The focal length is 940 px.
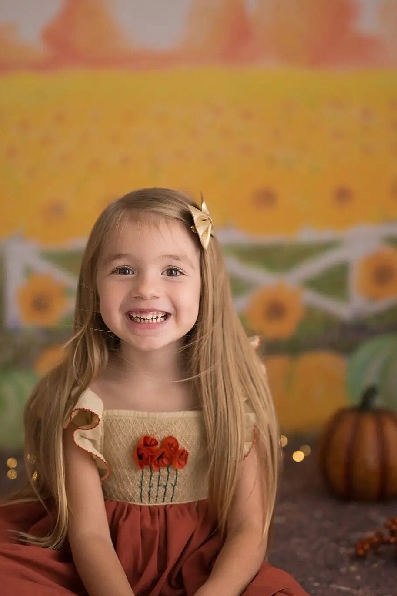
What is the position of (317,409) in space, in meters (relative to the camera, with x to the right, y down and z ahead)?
(0.44, 0.41, 3.50)

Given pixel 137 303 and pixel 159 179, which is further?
pixel 159 179

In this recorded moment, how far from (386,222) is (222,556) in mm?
1857

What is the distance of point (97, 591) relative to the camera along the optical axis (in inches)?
70.2

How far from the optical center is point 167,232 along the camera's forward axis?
75.3 inches

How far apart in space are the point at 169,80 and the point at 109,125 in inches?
10.2

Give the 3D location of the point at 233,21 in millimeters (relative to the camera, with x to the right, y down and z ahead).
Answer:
(120, -952, 3234)

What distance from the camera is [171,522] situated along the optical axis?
1.96 metres

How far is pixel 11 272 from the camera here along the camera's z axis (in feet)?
10.8

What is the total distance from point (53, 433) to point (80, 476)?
0.11 m

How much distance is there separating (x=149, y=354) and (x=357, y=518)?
107 centimetres

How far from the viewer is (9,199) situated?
3.26m

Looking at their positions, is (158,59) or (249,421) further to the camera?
(158,59)

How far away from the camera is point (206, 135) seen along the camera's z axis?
3315mm

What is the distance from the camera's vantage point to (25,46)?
3.15m

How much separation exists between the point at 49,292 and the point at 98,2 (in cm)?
101

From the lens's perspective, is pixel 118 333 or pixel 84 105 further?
pixel 84 105

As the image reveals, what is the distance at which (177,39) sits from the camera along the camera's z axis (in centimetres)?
322

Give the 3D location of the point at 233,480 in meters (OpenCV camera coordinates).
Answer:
(0.07, 0.38, 1.97)

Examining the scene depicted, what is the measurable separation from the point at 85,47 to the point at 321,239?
1074 millimetres

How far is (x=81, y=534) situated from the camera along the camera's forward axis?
1.87 m
